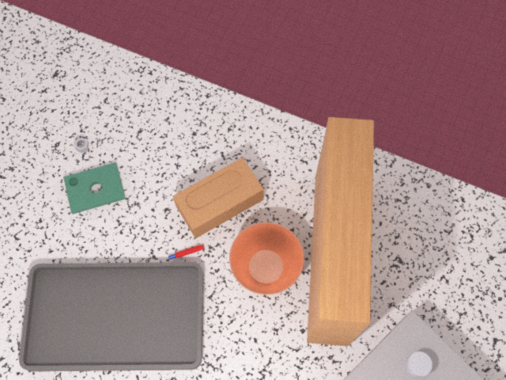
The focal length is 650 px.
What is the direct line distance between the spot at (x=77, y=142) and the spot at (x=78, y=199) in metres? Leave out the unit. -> 0.095
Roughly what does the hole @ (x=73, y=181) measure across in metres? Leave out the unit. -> 0.014
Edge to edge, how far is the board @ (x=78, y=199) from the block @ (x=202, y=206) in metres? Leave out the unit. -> 0.077
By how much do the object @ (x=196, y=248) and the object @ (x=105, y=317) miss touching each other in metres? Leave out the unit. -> 0.008
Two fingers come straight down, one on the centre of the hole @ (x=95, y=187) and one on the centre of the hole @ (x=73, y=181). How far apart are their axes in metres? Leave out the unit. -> 0.036
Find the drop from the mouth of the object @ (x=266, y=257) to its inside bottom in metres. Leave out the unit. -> 0.047
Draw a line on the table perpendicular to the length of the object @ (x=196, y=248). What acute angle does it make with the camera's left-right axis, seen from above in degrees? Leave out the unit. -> 72
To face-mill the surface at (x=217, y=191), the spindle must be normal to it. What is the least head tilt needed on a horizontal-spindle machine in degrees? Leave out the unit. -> 89
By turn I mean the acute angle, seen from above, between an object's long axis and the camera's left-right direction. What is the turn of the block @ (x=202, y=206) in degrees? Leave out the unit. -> 31
